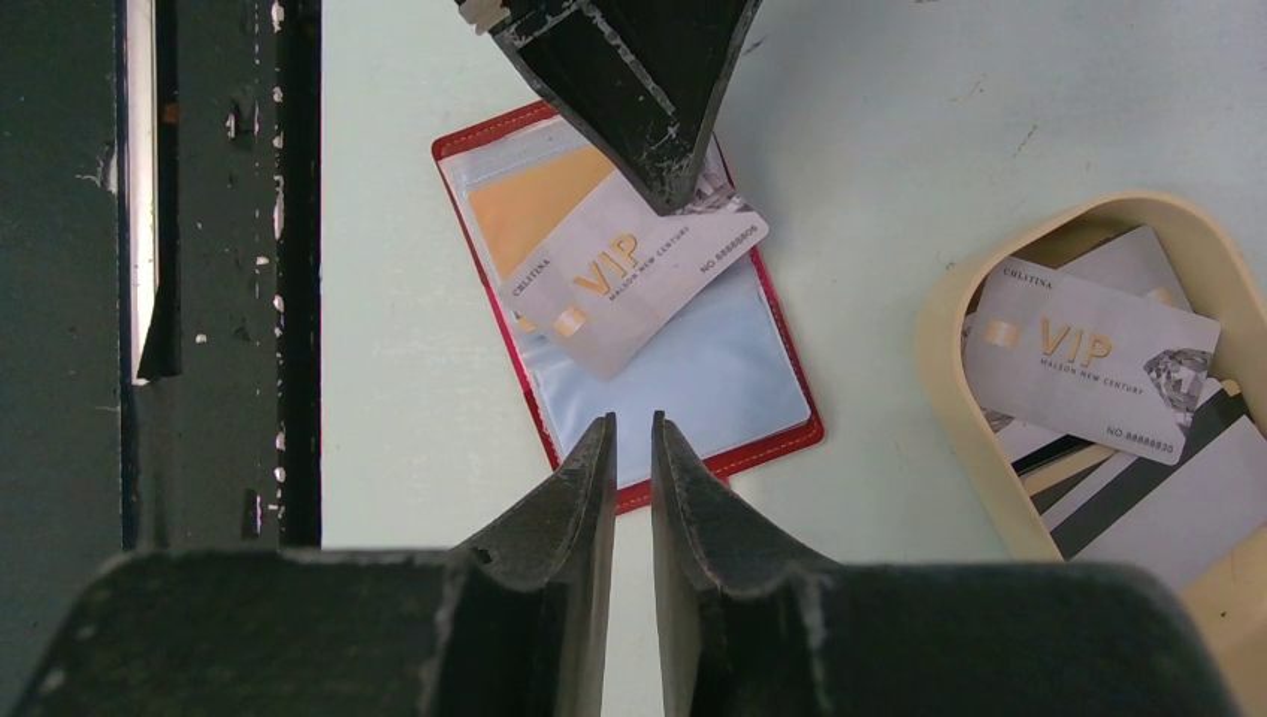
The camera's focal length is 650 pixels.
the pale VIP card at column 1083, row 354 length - 84 millimetres
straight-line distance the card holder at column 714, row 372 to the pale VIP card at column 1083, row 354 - 130 millimetres
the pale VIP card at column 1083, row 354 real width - 52 millimetres
